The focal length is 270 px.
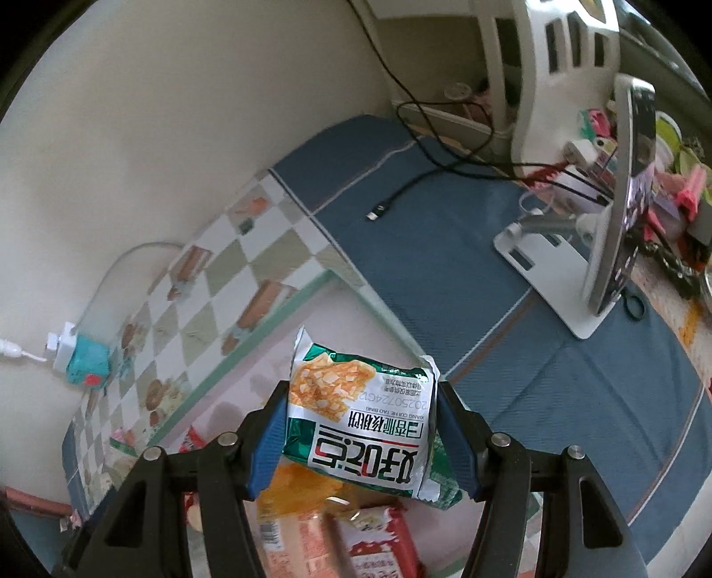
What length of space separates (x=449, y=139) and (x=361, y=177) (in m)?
0.126

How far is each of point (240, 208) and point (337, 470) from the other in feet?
1.181

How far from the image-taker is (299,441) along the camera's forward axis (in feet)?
0.315

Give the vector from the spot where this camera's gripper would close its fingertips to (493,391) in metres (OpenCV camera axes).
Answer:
(0.091, 0.018, 0.038)

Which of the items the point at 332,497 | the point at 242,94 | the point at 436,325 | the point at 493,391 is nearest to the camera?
the point at 332,497

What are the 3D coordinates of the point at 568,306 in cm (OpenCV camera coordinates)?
(15.9, -0.5, 16.5)

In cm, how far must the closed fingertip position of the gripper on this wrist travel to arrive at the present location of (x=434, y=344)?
8.5

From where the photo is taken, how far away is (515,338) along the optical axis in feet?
0.577

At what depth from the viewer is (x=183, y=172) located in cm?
29.9

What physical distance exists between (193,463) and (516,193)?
0.305m

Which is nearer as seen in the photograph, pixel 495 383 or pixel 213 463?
pixel 213 463

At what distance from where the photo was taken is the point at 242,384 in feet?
0.760

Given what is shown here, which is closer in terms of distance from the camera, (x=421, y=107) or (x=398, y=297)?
(x=398, y=297)

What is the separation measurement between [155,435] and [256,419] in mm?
244

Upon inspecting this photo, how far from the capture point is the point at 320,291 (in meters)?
0.224

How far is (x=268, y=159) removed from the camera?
36.8 centimetres

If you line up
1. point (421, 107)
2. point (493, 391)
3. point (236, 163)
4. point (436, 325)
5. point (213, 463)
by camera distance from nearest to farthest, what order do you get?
point (213, 463)
point (493, 391)
point (436, 325)
point (421, 107)
point (236, 163)

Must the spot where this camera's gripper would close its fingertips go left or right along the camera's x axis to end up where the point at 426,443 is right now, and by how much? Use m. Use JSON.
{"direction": "right", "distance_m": 0.024}

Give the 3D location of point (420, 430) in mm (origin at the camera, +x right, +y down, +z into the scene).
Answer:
(23, 45, 96)

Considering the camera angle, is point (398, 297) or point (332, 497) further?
point (398, 297)

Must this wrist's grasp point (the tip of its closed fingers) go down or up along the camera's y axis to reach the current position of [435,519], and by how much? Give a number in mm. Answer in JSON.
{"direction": "down", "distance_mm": 103}

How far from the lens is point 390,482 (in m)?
0.090

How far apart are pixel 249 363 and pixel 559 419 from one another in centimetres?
25.7

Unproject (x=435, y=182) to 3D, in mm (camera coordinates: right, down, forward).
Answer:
(78, -136, 255)

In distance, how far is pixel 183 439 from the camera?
0.747 ft

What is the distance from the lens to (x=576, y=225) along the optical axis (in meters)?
0.129

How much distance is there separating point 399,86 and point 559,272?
373mm
